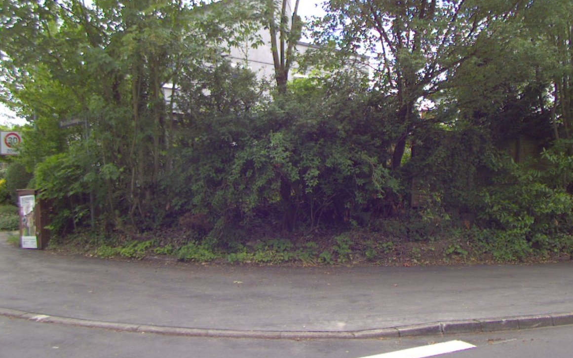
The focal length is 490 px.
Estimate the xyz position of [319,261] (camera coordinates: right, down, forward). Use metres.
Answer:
(0.62, 1.50, 9.20)

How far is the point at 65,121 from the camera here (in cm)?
1126

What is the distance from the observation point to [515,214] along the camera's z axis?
11.0 meters

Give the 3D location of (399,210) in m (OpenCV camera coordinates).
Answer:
(2.57, 0.70, 11.13)

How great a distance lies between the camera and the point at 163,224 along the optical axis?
10.2 meters

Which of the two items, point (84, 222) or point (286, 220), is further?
point (84, 222)

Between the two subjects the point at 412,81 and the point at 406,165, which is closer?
the point at 412,81

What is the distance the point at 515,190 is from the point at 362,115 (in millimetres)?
4192

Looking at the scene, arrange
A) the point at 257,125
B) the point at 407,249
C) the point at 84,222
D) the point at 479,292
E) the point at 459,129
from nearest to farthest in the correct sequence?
the point at 479,292, the point at 257,125, the point at 407,249, the point at 84,222, the point at 459,129

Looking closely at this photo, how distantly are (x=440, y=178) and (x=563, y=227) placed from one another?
335cm

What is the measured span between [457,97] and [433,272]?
12.5ft

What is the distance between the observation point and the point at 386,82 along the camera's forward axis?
33.5 ft

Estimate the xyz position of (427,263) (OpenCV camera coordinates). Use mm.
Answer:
(2750, 1588, 9504)

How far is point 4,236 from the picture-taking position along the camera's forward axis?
12.6 metres

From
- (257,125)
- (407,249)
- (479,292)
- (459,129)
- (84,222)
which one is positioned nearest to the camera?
(479,292)

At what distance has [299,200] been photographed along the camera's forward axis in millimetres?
10519

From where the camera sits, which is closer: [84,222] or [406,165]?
[406,165]

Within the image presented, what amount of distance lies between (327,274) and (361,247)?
171 centimetres

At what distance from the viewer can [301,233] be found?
396 inches

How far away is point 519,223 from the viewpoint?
1108 cm

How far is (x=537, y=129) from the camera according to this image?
13.0 m

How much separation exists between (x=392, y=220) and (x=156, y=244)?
4915 mm

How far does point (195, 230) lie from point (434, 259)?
487cm
